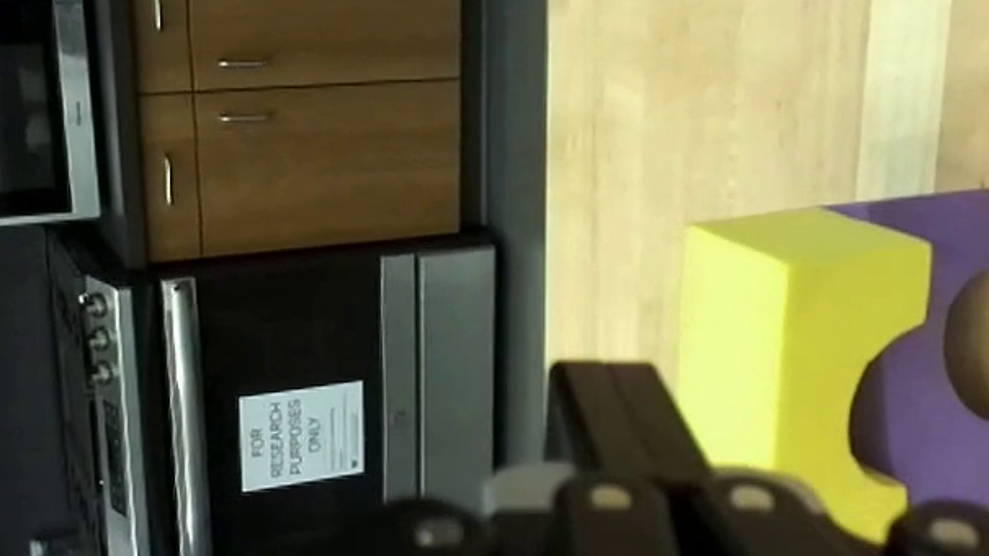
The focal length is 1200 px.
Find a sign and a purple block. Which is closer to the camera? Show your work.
Sign: at (301, 437), depth ≈ 268.4 cm
Purple block: at (922, 409), depth ≈ 27.9 cm
Depths: 27.9 < 268.4
Answer: purple block
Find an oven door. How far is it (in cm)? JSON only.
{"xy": [283, 318], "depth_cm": 260.0}
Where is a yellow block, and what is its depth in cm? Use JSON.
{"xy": [738, 349], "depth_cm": 26.6}
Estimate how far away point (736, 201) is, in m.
0.384
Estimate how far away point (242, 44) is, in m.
2.440
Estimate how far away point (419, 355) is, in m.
2.812
